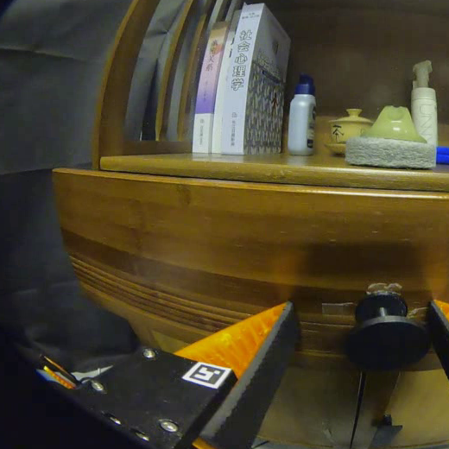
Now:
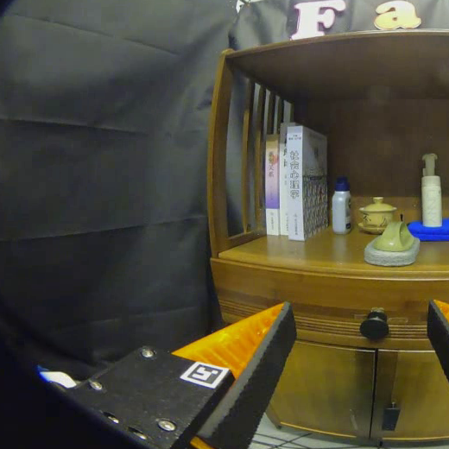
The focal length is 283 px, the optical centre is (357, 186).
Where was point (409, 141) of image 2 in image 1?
[393, 59]
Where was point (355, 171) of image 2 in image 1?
[320, 87]
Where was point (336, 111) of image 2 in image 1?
[305, 19]
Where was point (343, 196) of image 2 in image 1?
[306, 100]
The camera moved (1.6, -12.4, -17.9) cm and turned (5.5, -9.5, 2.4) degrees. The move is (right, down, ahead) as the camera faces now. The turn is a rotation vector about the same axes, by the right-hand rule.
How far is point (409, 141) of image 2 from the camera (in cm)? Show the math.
Match in image 1: (393, 59)
Lens distortion: too large to triangulate
Depth ~ 68.7 cm
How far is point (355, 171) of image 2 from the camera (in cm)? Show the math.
Match in image 1: (320, 87)
Lens distortion: too large to triangulate
Depth ~ 70.6 cm
